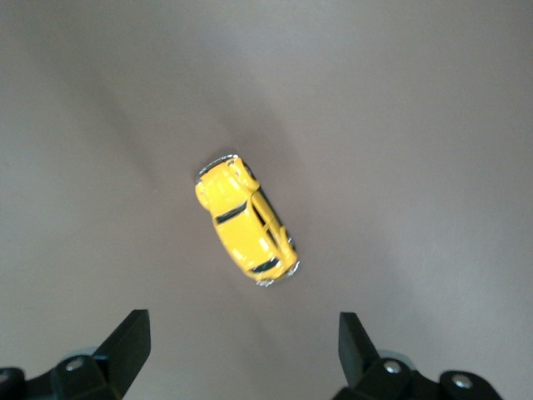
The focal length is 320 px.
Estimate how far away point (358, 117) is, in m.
0.24
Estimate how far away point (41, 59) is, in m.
0.27
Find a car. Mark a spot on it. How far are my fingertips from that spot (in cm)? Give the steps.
Where the fingertips would meet: pixel (247, 318), depth ≈ 16.4 cm
Car: pixel (246, 221), depth ≈ 23.9 cm
Forward = object depth - fingertip depth = 23.9 - 16.4 = 7.5 cm
Right of the fingertips ≈ -0.6 cm
Down from the fingertips ≈ -4.5 cm
Straight-line distance = sqrt(forward^2 + right^2 + down^2) = sqrt(7.5^2 + (-0.6)^2 + (-4.5)^2) = 8.8 cm
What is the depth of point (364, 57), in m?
0.23
